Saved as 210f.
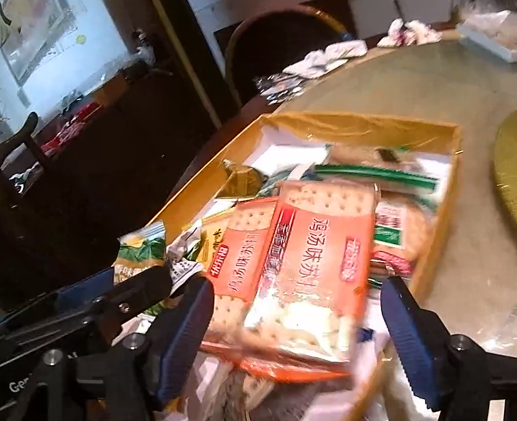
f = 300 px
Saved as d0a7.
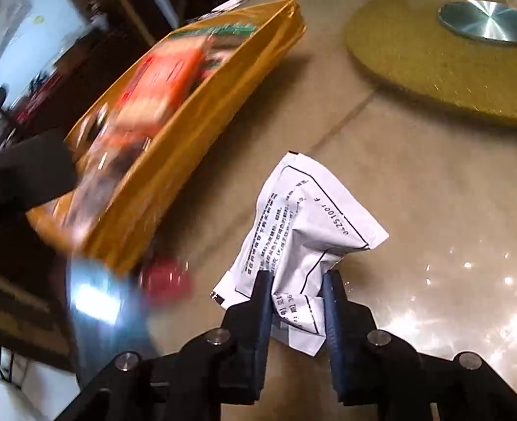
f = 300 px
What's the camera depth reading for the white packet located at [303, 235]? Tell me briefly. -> 11 cm or so.
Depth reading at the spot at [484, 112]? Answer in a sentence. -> I'd estimate 16 cm.
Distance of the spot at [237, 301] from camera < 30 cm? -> yep
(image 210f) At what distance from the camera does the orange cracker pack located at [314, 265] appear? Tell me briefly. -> Depth: 15 cm.
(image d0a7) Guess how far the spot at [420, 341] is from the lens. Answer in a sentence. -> It's roughly 12 cm from the lens.
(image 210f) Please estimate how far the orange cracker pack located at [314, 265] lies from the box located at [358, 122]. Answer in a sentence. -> That's roughly 18 cm.
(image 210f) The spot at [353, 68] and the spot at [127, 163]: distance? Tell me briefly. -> Around 86 cm, point to point.
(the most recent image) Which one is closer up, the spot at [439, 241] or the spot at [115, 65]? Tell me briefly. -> The spot at [439, 241].
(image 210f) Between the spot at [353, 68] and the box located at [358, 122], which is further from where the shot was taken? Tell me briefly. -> Probably the spot at [353, 68].
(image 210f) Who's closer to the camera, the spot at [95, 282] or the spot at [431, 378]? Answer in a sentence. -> The spot at [431, 378] is in front.
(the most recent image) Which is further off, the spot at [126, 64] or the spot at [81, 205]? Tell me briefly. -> Looks like the spot at [126, 64].
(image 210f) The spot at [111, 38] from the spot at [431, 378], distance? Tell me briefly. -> About 156 cm apart.
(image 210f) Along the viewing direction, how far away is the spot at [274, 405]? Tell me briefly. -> Maybe 13 cm.
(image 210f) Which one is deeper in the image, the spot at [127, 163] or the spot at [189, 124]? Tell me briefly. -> Probably the spot at [189, 124].
